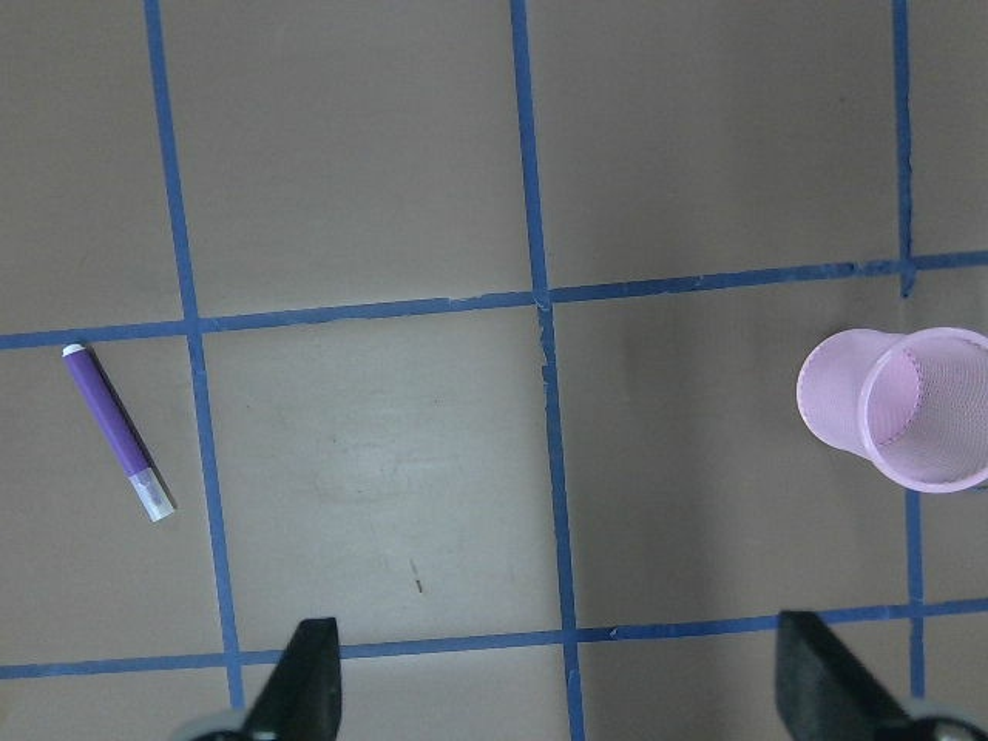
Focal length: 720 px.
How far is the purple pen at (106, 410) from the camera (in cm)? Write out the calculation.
Physical size ≈ 13.4 cm
Edge pixels: (71, 345), (163, 517)
Size in pixels = √((163 - 71)² + (517 - 345)²) = 195 px
Depth = focal length × physical size / size in pixels = 720 × 13.4 / 195 = 49.5 cm
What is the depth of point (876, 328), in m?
0.479
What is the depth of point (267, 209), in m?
0.483
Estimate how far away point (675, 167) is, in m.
0.473
